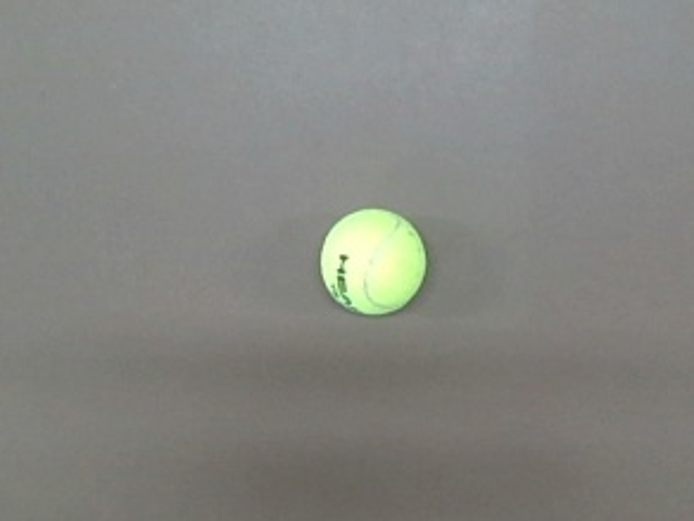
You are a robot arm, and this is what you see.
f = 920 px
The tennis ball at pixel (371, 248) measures 6cm across.
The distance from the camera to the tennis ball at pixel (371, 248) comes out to 56cm.
